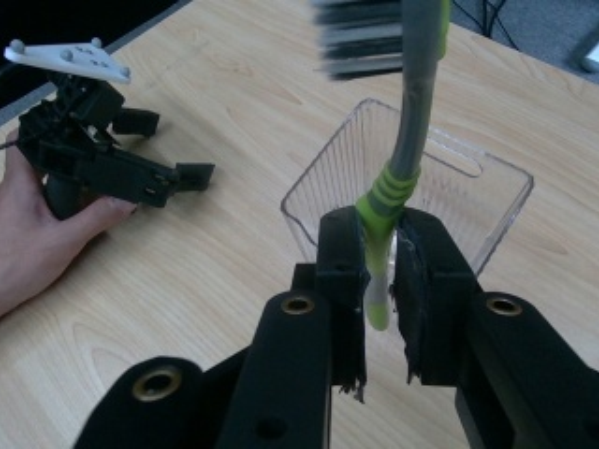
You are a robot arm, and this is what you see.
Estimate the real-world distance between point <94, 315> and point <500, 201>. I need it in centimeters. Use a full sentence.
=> The straight-line distance between point <94, 315> and point <500, 201> is 30.7 cm.
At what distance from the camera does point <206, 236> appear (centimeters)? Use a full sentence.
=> The distance from the camera to point <206, 236> is 35.2 cm.
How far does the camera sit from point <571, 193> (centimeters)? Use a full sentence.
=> The camera sees point <571, 193> at a depth of 32.0 cm.
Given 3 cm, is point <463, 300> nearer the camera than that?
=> no
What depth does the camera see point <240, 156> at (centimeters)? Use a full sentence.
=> Point <240, 156> sits 39.2 cm from the camera.
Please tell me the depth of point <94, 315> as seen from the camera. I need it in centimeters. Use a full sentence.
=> Point <94, 315> appears at a camera distance of 33.1 cm.
